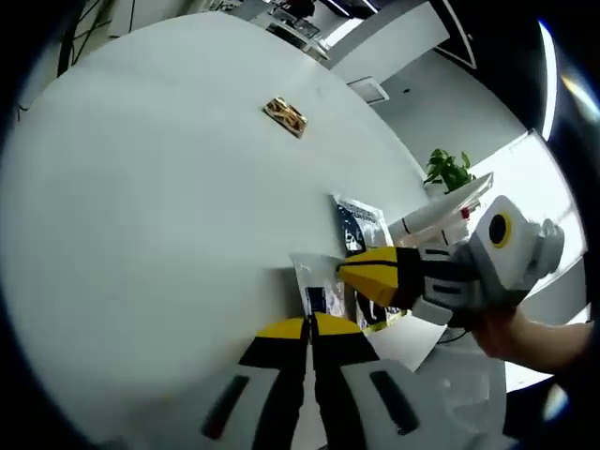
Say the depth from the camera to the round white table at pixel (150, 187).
~9.5 centimeters
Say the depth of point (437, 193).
~89.5 centimeters
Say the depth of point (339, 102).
~49.3 centimeters
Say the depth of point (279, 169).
~18.3 centimeters
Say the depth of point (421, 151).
~231.6 centimeters
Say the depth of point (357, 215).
~23.4 centimeters
